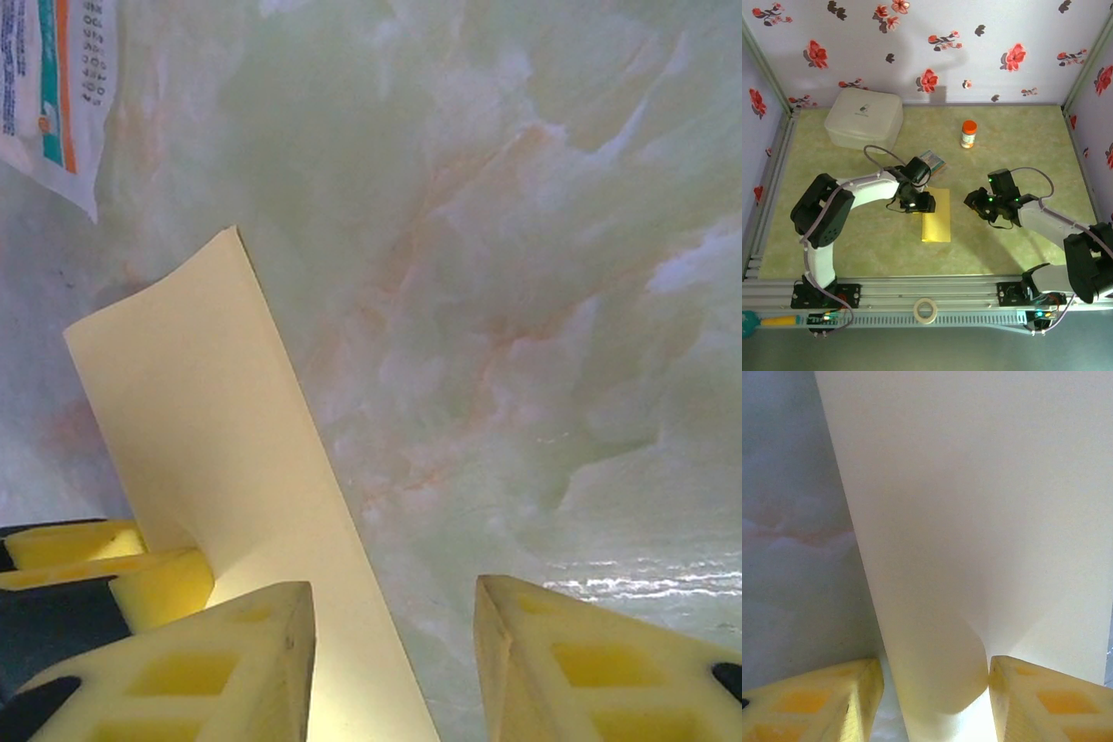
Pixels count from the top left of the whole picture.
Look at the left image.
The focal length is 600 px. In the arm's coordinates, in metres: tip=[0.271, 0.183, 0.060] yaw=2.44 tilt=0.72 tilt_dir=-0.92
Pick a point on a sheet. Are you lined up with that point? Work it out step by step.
Sheet: pixel (240, 464)
Where the gripper would land if lowered vertically: (538, 491)
Offset right in the picture ≈ -0.100 m
Offset up in the picture ≈ -0.020 m (measured parallel to the ground, though from here the point appears above the landing spot)
Picture right, in the arm's axes = (cos(yaw), sin(yaw)) = (cos(2.44), sin(2.44)) = (-0.764, 0.645)
Picture up, in the arm's axes = (-sin(yaw), cos(yaw)) = (-0.645, -0.764)
Move = offset right × picture right + offset up × picture up = -0.100 × (-0.764, 0.645) + (-0.020) × (-0.645, -0.764) = (0.089, -0.049) m
Goal = tip + move = (0.271, 0.183) + (0.089, -0.049) = (0.360, 0.134) m
Length of the move = √(0.089² + (-0.049)²) = 0.102 m
Lined up (within 0.02 m)? 0.102 ≥ 0.02, so no
